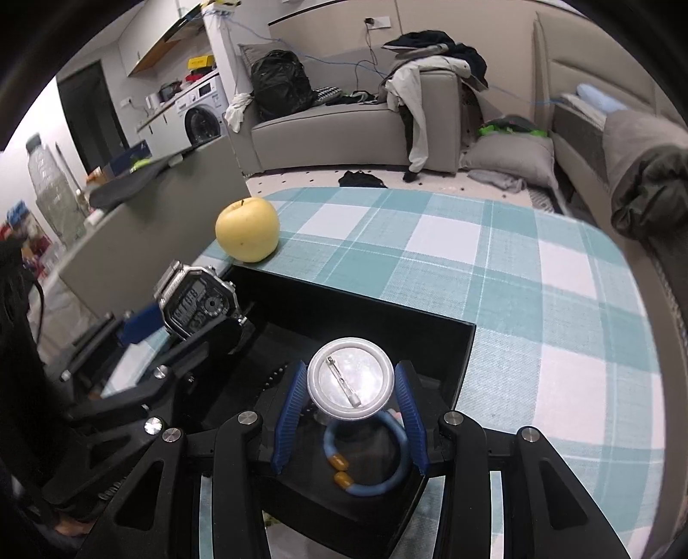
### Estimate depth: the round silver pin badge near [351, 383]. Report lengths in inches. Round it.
It's about 5 inches away.

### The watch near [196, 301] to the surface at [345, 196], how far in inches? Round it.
Estimated: 12 inches.

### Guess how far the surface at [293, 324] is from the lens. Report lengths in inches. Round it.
About 8 inches.

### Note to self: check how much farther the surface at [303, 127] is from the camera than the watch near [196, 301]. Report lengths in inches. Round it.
Roughly 40 inches farther from the camera.

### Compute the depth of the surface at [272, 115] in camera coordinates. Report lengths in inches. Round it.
Looks like 48 inches.

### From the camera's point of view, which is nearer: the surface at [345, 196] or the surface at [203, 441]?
The surface at [203, 441], by the look of it.

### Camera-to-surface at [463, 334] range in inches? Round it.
The surface at [463, 334] sits about 5 inches away.

